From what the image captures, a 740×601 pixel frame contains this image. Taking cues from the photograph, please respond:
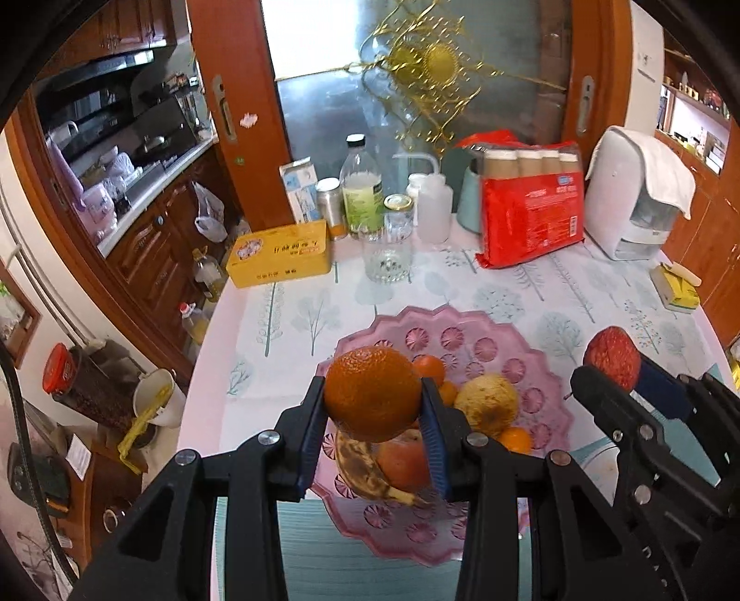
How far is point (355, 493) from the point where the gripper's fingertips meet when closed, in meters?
0.15

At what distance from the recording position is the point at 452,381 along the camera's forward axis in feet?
1.08

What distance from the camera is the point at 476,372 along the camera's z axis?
12.70 inches

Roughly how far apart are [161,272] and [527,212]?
143.7cm

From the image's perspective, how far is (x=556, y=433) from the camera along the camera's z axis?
0.23m

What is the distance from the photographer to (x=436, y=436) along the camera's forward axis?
0.274ft

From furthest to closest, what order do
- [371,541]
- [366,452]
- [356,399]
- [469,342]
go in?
[469,342], [366,452], [371,541], [356,399]

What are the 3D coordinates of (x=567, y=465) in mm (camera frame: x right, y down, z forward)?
(57, 44, 58)

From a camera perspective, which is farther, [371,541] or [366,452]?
[366,452]

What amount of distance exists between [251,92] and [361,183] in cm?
27.9

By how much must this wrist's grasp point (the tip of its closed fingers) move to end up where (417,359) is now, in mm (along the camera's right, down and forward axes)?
(55, 17, 183)

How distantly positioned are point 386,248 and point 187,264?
1.35 meters

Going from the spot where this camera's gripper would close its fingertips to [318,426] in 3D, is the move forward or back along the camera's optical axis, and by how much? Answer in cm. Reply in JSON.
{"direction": "back", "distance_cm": 3.8}

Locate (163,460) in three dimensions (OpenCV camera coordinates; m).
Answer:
(-0.943, 0.673, 0.924)

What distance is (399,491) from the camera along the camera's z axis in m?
0.22

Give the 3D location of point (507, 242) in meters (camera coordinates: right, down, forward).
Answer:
(0.230, -0.118, 0.422)

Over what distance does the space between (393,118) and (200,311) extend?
1.27m

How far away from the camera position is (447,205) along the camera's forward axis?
1.532 ft

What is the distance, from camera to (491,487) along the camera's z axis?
2.23 inches

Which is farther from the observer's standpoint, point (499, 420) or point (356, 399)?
point (499, 420)

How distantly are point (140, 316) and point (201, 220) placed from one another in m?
0.69

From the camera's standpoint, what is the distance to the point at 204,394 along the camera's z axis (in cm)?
35.5

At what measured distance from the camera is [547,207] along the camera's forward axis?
403mm

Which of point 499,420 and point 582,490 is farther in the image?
point 499,420

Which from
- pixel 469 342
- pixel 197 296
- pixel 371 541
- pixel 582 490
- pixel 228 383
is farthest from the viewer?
pixel 197 296

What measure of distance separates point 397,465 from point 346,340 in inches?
5.73

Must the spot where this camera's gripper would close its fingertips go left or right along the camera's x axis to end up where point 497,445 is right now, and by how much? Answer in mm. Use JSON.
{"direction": "right", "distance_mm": 39}
